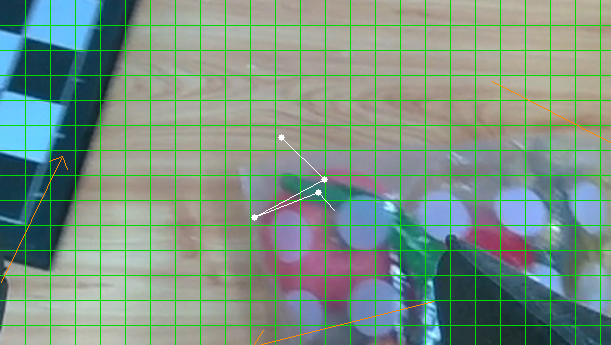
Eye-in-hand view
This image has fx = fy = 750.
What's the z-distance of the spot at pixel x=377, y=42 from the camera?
19.8 inches
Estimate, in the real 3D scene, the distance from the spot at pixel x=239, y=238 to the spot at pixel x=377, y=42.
6.5 inches
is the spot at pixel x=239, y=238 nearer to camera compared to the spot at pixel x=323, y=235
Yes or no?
no
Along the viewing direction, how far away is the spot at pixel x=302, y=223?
14.9 inches
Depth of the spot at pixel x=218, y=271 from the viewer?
17.1 inches
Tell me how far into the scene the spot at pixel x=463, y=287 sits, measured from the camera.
5.4 inches
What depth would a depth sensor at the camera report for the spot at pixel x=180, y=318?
16.6 inches
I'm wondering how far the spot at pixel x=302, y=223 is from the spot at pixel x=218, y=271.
3.2 inches
